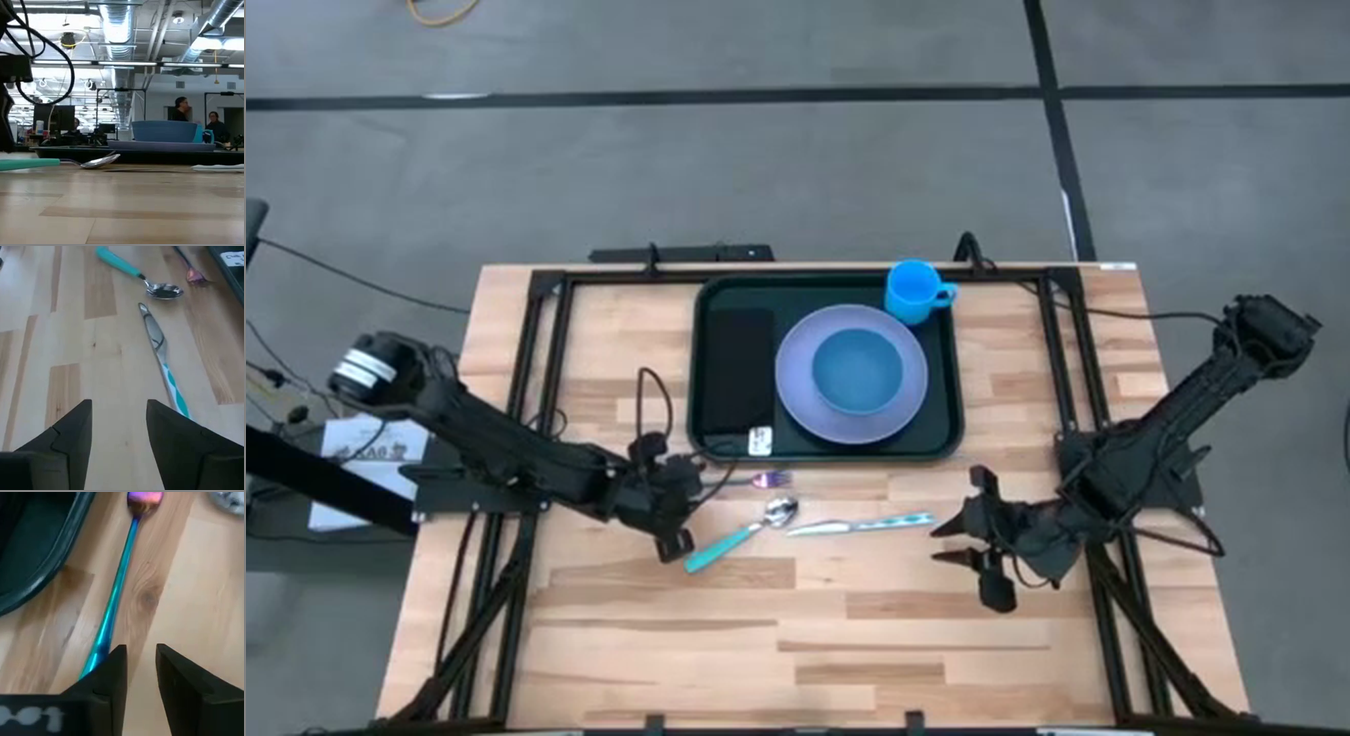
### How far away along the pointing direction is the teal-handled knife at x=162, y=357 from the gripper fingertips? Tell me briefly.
14.3 centimetres.

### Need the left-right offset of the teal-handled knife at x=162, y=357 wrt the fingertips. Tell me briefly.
Should be 6.2 centimetres to the right.

